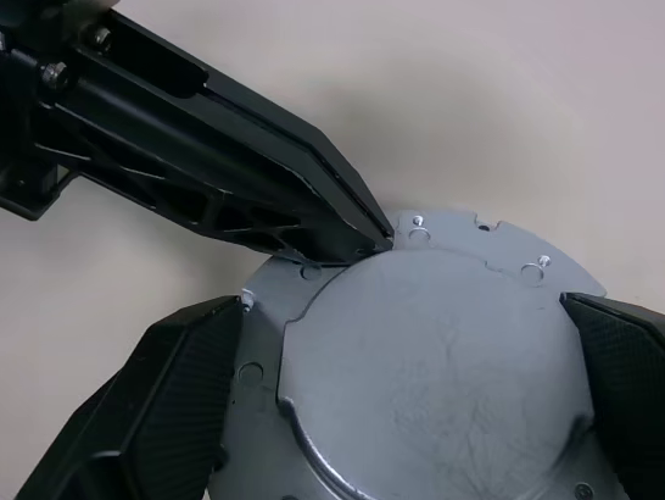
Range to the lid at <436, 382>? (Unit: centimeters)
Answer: 8.5
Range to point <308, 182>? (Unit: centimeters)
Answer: 9.3
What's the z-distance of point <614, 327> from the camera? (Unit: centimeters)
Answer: 7.7
